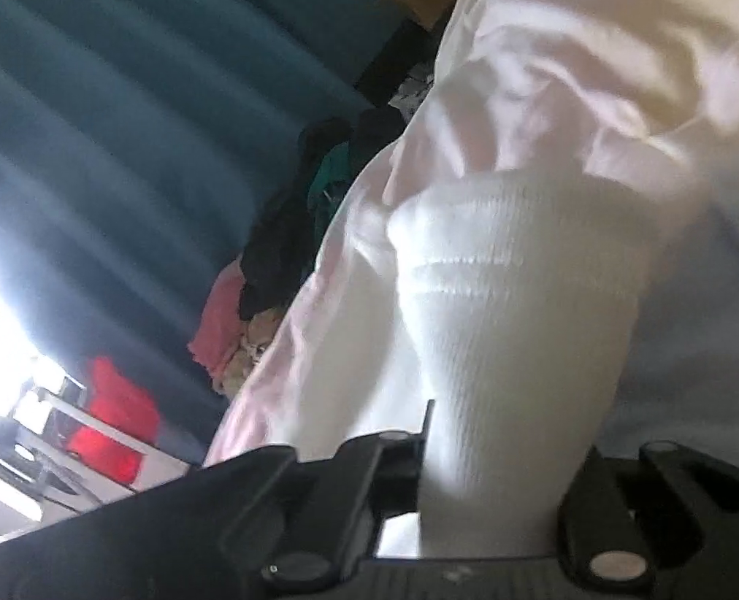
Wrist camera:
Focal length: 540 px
### How far would I have to move to get from the surface at <267, 32> to the surface at <290, 139> in a straight line in m? A rough figure will do. Number only.
0.31

### What's the distance to the surface at <347, 296> from the camera position in m? A rough figure will do. Number only.
0.36

### how far away is the surface at <640, 62> from the camera in this shot
Give it in m. A rough figure will do. Number only.
0.23

### Would you say the surface at <267, 32> or the surface at <288, 283> is farther from the camera?
surface at <267, 32>

### What's the distance to the surface at <290, 139> from the camera position in m? A rough figure will do. Number only.
1.44

### Report the point-to-point distance between the surface at <288, 283> and the surface at <347, 296>. Give it in m. A rough figure will do. Number only.
0.79

### What's the distance to the surface at <188, 158> from the camera position in m? A rough figure will do. Number only.
1.39

### Give me the depth of the surface at <534, 18>. Give it in m. A rough figure will do. Number only.
0.32

